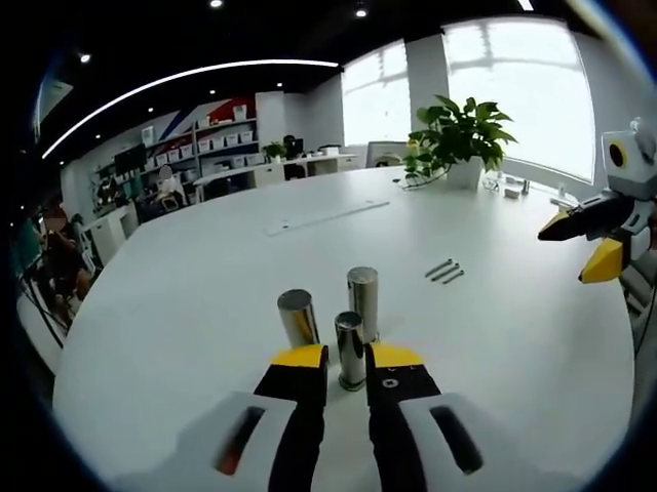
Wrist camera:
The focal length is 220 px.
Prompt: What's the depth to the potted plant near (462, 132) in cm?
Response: The distance from the camera to the potted plant near (462, 132) comes out to 58 centimetres.

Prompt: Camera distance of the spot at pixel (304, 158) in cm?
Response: The spot at pixel (304, 158) has a depth from the camera of 327 centimetres.

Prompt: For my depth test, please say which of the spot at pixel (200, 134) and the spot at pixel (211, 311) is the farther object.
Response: Of the spot at pixel (200, 134) and the spot at pixel (211, 311), the one farther from the camera is the spot at pixel (200, 134).

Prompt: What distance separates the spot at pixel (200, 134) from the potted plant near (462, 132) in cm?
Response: The spot at pixel (200, 134) and the potted plant near (462, 132) sit about 537 centimetres from each other.

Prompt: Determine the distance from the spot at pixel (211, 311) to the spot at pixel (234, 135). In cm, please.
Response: distance from the spot at pixel (211, 311) to the spot at pixel (234, 135) is roughly 529 centimetres

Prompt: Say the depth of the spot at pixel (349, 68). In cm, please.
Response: The range from the camera to the spot at pixel (349, 68) is 334 centimetres.

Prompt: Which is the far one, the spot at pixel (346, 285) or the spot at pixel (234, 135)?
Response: Of the spot at pixel (346, 285) and the spot at pixel (234, 135), the one with the larger depth is the spot at pixel (234, 135).

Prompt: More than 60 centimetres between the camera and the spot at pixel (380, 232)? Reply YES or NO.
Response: NO.

